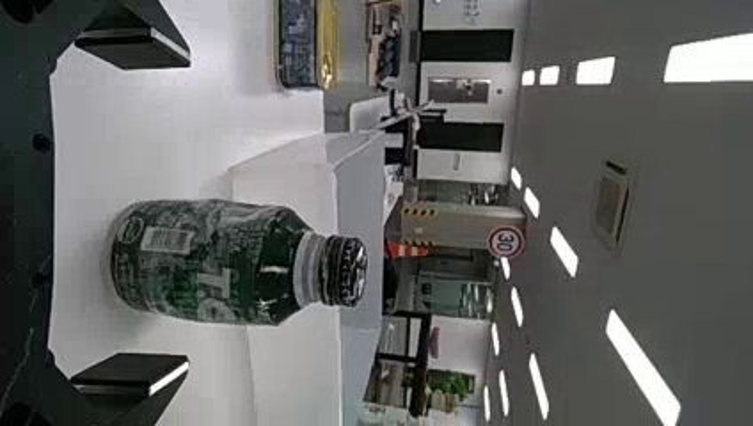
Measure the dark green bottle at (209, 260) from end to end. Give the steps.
Actual span ≈ 13.7 cm
Edge pixels: (107, 254), (364, 270)
Apparent span = √((364 − 107)² + (270 − 254)²) = 257 px
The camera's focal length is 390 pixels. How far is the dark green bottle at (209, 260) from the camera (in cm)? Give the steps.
Depth = focal length × actual span / apparent span = 390 × 13.7 / 257 = 20.8 cm
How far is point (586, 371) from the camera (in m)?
4.40
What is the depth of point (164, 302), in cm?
20.2
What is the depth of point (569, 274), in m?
5.33
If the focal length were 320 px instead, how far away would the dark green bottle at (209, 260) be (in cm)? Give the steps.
Depth = focal length × actual span / apparent span = 320 × 13.7 / 257 = 17.1 cm
